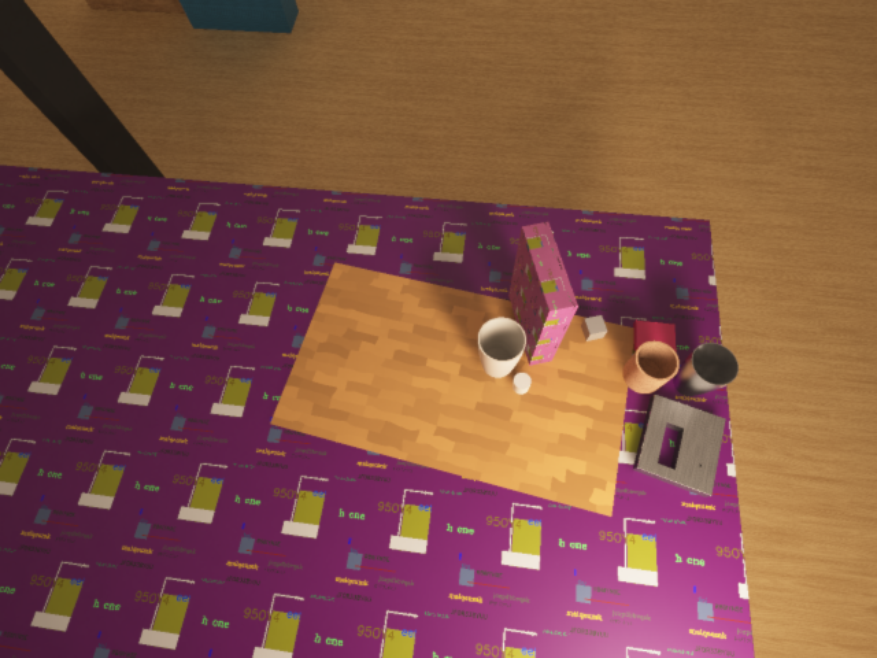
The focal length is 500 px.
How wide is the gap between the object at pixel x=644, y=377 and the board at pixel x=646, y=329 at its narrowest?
0.4 inches
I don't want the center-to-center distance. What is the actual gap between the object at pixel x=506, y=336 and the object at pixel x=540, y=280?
0.6 inches
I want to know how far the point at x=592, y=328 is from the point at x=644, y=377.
4.5 inches
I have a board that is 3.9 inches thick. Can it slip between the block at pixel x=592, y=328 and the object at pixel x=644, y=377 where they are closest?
No
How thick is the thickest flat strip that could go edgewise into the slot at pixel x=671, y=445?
1.0 inches
